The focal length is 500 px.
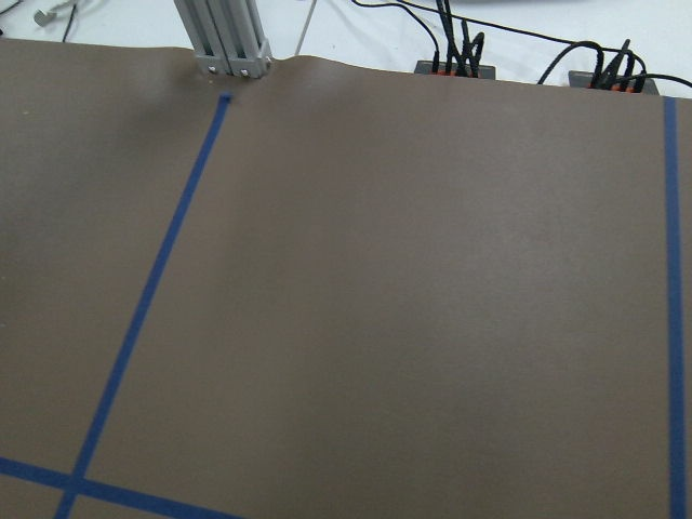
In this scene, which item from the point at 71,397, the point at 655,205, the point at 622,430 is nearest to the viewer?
the point at 622,430

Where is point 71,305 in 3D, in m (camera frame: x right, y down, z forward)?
(-0.221, 0.039, 0.402)

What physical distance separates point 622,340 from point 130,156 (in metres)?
0.438

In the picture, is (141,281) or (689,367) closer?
(689,367)

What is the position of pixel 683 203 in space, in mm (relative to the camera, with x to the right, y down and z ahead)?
(273, -43, 401)

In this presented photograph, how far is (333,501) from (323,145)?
0.944 ft

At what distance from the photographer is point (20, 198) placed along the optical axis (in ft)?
1.469

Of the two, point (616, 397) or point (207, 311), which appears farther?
point (207, 311)

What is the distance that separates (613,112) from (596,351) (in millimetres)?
220

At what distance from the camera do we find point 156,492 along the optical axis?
0.341 metres

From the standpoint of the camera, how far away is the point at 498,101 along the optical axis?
455 millimetres

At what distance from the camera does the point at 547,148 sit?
1.415ft

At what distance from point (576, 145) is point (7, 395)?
501 millimetres

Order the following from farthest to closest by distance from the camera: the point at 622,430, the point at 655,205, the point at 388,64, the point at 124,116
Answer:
the point at 388,64 → the point at 124,116 → the point at 655,205 → the point at 622,430

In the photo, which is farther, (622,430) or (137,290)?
(137,290)

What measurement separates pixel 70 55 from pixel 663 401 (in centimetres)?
61.7

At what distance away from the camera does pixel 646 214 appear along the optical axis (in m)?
0.400

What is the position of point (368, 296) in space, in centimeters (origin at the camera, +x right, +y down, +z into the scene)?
(1.7, 3.0, 38.8)

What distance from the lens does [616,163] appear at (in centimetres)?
42.0

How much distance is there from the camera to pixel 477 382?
1.170 ft

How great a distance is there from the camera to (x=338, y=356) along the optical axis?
1.216ft

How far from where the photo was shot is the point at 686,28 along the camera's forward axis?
60.1 centimetres

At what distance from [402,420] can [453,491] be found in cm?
5.5
